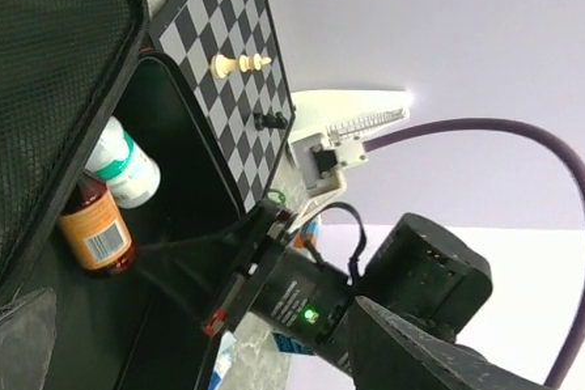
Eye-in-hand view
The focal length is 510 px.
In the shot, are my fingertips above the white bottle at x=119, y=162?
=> No.
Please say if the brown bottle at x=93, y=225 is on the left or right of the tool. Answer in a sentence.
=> To reach the brown bottle at x=93, y=225, the hand has to go left.
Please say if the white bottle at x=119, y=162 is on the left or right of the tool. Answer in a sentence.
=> To reach the white bottle at x=119, y=162, the hand has to go left.
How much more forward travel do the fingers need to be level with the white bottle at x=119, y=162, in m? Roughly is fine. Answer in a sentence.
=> The forward offset of the white bottle at x=119, y=162 from the gripper's fingertips along the approach axis is 0.20 m.
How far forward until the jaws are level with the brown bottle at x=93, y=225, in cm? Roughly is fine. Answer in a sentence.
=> In the pointing direction, the distance still to close between the jaws and the brown bottle at x=93, y=225 is 16 cm.
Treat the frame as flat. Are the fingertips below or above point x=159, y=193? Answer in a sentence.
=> The fingertips appear below point x=159, y=193 in the frame.
